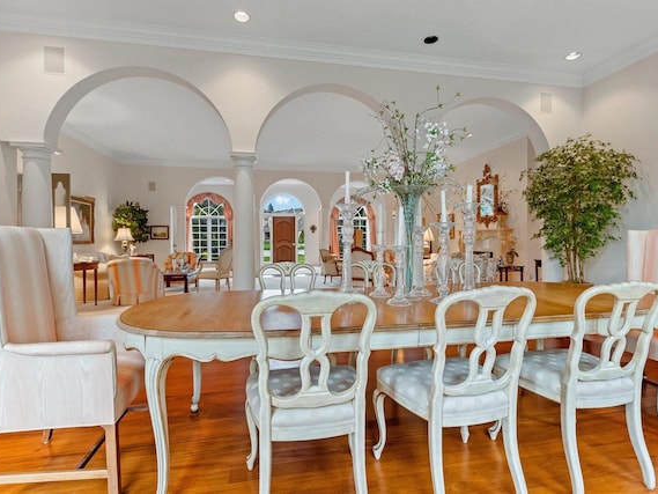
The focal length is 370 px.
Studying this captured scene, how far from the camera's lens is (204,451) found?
193 cm

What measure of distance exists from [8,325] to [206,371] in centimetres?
165

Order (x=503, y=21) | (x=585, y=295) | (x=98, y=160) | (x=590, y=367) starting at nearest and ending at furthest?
1. (x=585, y=295)
2. (x=590, y=367)
3. (x=503, y=21)
4. (x=98, y=160)

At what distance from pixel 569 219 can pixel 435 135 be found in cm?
250

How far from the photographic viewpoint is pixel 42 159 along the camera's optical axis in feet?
10.9

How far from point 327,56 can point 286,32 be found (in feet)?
1.56

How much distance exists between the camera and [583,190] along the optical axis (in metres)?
3.66

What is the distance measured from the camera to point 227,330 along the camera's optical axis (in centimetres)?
148

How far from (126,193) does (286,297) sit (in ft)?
28.6

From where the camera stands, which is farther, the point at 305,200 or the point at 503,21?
the point at 305,200

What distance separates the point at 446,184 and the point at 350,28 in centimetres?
194

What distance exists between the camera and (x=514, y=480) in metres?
1.54

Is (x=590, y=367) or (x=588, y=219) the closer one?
(x=590, y=367)

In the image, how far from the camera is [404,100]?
3.87 m

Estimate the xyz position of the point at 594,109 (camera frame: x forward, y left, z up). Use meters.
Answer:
(4.14, -2.99, 1.54)

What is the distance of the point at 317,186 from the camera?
9.55m

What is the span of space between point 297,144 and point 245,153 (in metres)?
3.96

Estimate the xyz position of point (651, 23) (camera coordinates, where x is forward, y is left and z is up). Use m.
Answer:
(3.26, -2.85, 1.97)

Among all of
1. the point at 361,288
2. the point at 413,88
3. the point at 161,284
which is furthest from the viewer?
the point at 161,284

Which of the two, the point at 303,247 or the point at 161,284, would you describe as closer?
the point at 161,284

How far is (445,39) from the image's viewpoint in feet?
11.5

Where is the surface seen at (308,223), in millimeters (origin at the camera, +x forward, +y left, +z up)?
(12636, 698, 785)

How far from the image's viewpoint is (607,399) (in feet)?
5.38
